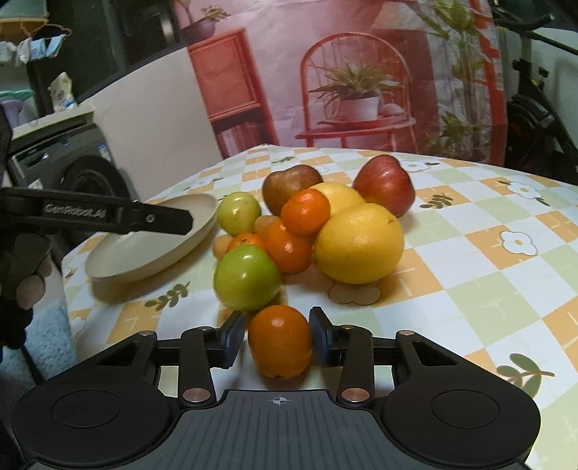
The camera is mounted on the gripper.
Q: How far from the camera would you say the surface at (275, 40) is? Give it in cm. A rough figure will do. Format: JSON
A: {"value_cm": 69}
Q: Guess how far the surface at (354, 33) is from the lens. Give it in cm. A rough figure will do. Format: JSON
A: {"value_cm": 66}
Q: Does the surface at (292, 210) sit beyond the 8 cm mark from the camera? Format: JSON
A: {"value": true}
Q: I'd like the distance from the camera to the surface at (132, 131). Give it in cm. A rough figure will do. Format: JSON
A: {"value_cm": 112}
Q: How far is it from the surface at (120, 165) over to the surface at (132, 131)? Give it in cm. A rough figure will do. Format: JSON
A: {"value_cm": 20}
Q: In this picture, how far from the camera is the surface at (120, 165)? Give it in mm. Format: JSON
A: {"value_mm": 1206}
